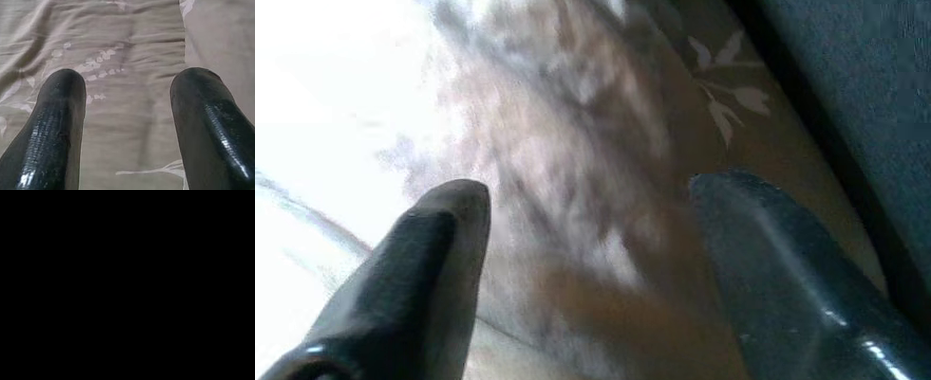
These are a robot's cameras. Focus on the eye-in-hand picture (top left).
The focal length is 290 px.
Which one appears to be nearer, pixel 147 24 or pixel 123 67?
pixel 123 67

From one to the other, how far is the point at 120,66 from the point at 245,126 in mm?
360

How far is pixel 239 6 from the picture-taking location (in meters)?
0.327

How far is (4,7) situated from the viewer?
0.479 meters

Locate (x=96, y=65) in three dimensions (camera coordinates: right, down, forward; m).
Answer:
(-0.047, -0.044, 0.425)

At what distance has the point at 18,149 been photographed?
0.062 metres

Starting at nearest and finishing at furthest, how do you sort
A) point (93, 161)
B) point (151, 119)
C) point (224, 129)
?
1. point (224, 129)
2. point (93, 161)
3. point (151, 119)

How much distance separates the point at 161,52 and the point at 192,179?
1.183ft

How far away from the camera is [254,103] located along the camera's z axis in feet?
0.869

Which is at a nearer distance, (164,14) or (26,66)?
(26,66)

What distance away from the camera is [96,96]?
398mm

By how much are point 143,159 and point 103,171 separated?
50 mm

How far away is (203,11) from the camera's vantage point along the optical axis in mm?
365

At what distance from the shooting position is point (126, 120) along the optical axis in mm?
380

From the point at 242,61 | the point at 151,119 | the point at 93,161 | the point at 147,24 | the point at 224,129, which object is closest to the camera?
the point at 224,129

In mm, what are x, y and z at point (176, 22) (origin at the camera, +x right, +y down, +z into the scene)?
(78, -117, 461)

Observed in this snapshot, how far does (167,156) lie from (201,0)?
205mm

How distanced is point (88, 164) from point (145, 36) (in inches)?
8.47

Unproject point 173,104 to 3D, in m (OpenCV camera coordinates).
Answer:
(0.017, 0.003, 0.108)

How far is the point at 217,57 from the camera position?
31.4 centimetres

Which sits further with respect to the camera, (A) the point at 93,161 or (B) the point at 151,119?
(B) the point at 151,119

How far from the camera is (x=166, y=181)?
0.338m
